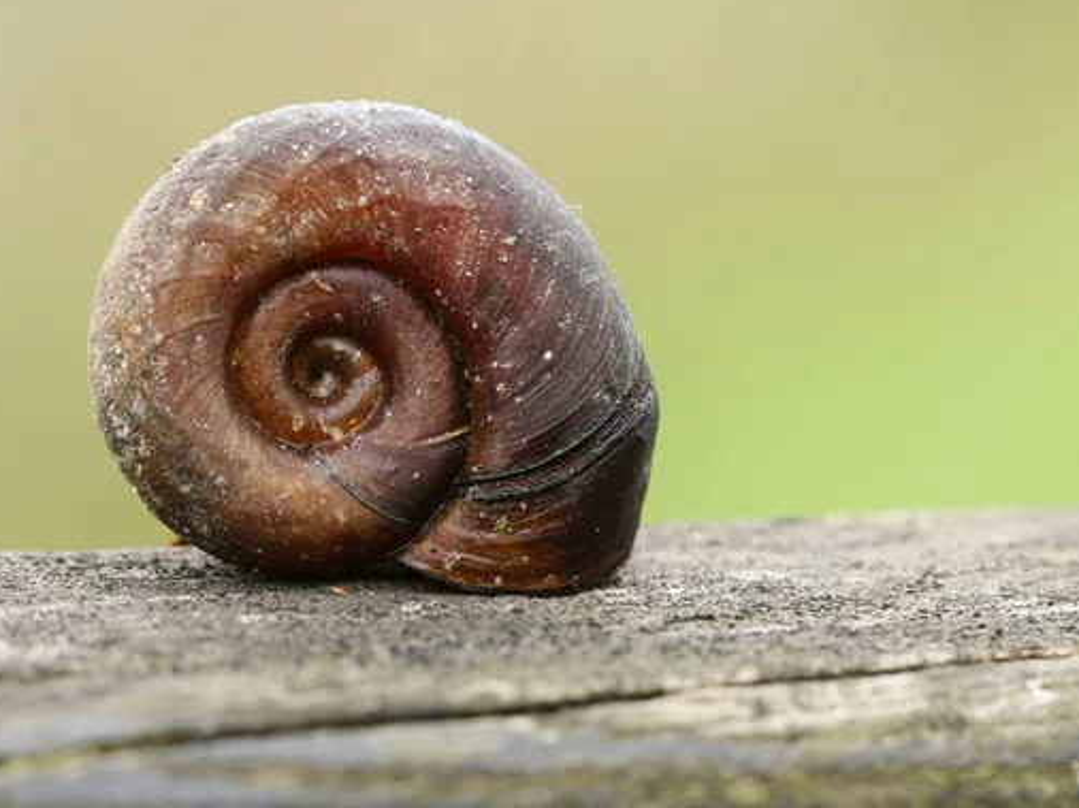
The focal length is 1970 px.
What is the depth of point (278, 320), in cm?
8.9
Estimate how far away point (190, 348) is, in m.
0.088
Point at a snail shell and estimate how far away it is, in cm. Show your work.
Position in the image: (372, 359)
Edge pixels: (111, 252), (645, 470)
Size in pixels = sqrt((645 - 111)^2 + (470 - 252)^2) = 577 px
Actual size: about 2.6 cm
Depth = focal length * actual size / size in pixels = 1970 * 2.6 / 577 = 8.9 cm
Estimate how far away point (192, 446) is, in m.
0.087
